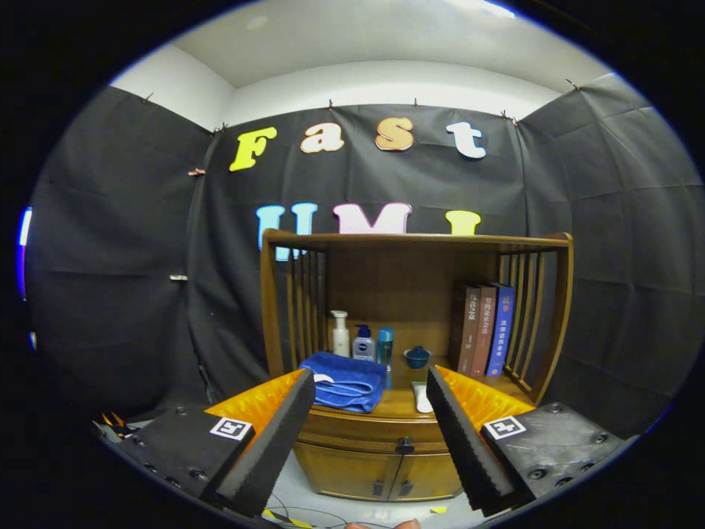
Guess how far the folded blue towel located at x=346, y=382 is from the lens. Give it in cm. Tell me briefly. Roughly 42.2 centimeters.
The small dark knob located at x=404, y=444 — depth? Give it in cm. Tell me briefly. Maybe 32.2 centimeters.
What's the distance to the dark-capped lotion bottle located at x=363, y=343 from the camera position? Give it in cm. Tell me briefly. Looks like 60.9 centimeters.
